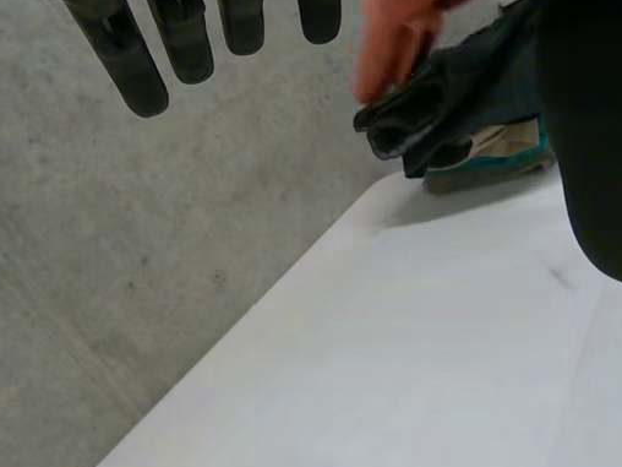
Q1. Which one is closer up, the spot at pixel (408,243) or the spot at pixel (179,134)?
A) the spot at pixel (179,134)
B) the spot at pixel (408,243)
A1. B)

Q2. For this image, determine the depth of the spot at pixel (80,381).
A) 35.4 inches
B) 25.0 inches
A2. B)

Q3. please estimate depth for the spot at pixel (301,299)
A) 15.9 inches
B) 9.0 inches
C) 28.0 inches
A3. C)

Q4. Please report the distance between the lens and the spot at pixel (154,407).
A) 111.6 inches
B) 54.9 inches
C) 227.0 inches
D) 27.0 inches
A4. D)

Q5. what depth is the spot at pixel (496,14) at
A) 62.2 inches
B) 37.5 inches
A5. A)

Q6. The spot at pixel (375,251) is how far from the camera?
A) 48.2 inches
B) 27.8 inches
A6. B)

